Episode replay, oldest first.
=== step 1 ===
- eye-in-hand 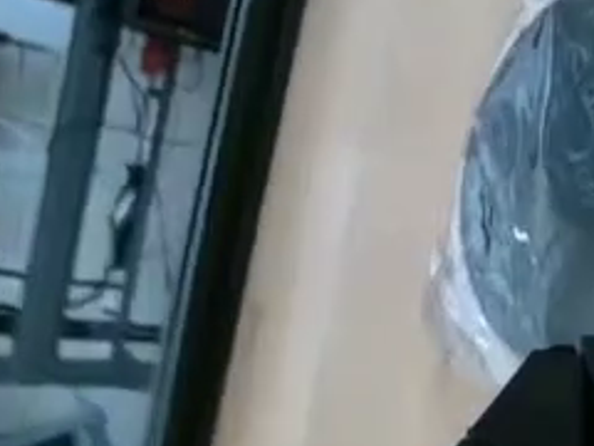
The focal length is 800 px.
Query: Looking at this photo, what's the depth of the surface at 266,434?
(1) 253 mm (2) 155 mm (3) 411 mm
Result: 1
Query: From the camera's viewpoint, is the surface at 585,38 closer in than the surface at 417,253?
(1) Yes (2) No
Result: 1
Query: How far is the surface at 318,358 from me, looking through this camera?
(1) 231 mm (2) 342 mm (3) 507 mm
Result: 1
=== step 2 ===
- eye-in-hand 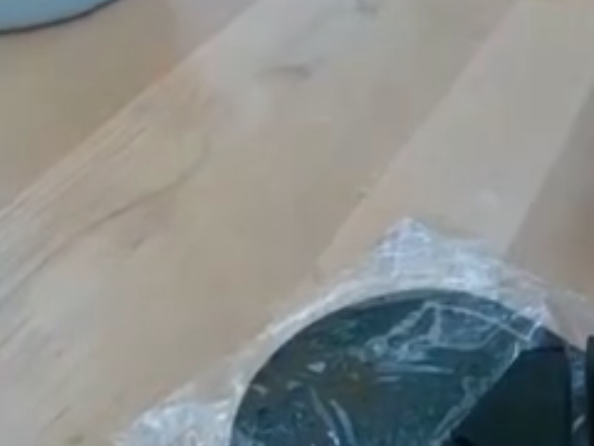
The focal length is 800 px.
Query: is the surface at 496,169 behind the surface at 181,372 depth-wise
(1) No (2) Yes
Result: 2
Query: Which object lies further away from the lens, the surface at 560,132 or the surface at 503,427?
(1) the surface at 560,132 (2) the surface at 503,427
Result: 1
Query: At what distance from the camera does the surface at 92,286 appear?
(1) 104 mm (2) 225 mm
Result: 2
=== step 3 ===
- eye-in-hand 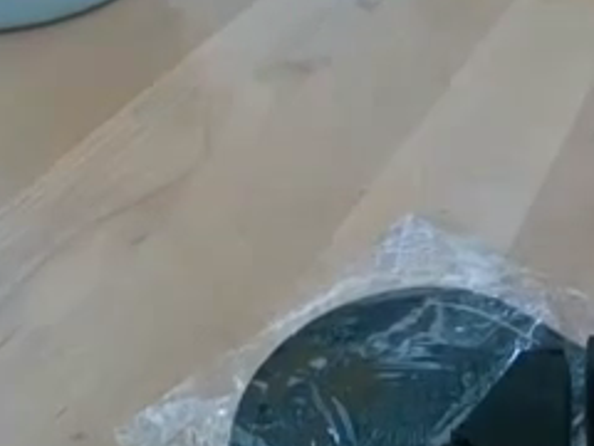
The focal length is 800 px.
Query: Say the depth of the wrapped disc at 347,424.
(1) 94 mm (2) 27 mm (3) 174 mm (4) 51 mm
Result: 3
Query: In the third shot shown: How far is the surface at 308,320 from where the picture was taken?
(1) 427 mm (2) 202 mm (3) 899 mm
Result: 2
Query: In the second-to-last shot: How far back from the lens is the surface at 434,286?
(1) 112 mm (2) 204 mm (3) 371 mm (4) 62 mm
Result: 2
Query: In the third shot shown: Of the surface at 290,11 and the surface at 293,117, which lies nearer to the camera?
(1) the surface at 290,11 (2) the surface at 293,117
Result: 2
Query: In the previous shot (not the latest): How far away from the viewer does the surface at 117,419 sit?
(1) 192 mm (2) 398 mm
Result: 1
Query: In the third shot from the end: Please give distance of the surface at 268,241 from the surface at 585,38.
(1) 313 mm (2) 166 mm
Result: 2
